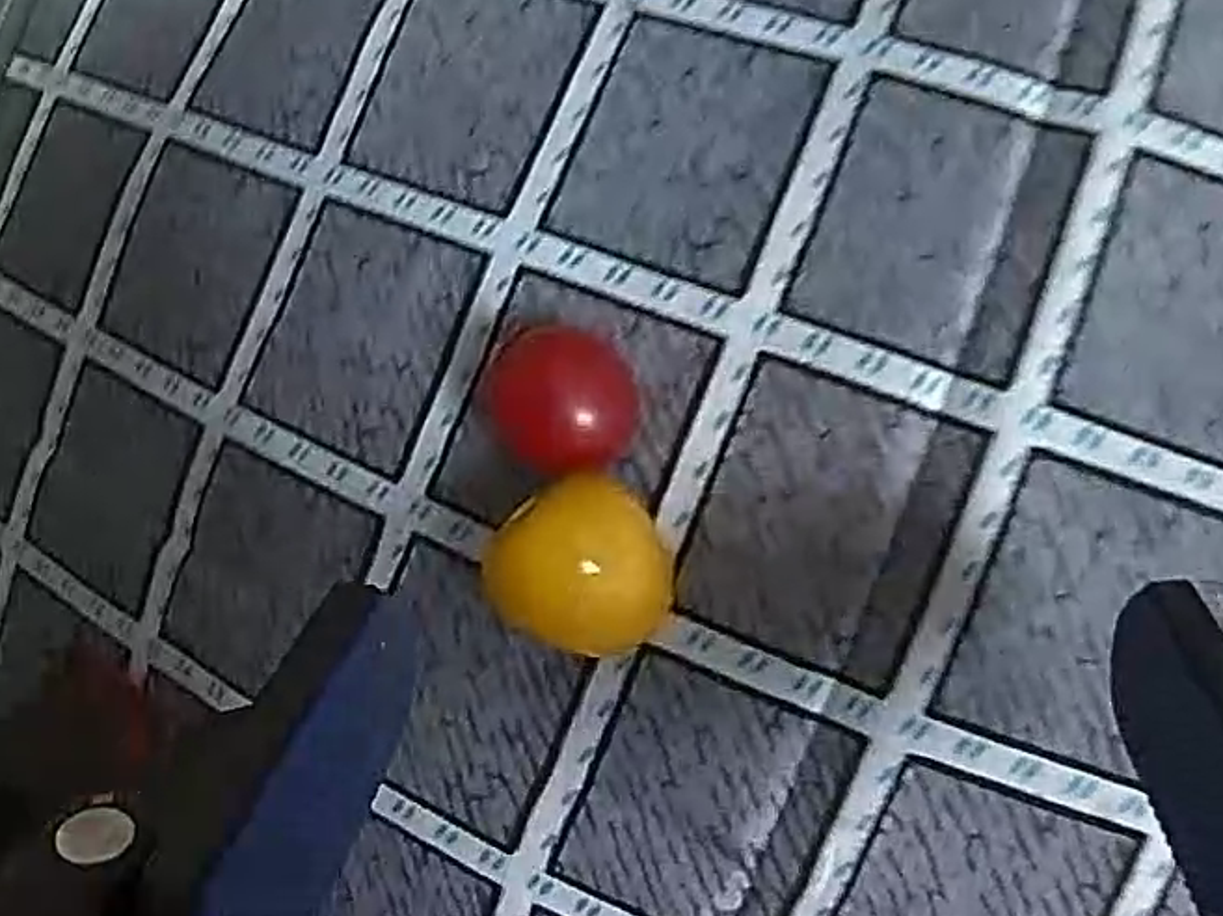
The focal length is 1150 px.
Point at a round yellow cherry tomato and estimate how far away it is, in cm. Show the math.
Location: (574, 566)
Edge pixels: (520, 510), (647, 637)
Apparent span = √((647 - 520)² + (637 - 510)²) = 180 px
Actual span ≈ 2.3 cm
Distance = focal length × actual span / apparent span = 1150 × 2.3 / 180 = 14.7 cm
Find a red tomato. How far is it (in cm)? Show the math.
Location: (563, 399)
Edge pixels: (550, 322), (571, 469)
Apparent span = √((571 - 550)² + (469 - 322)²) = 148 px
Actual span ≈ 2.0 cm
Distance = focal length × actual span / apparent span = 1150 × 2.0 / 148 = 15.5 cm
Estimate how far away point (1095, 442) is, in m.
0.145
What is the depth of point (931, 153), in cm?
15.8
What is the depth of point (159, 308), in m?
0.184
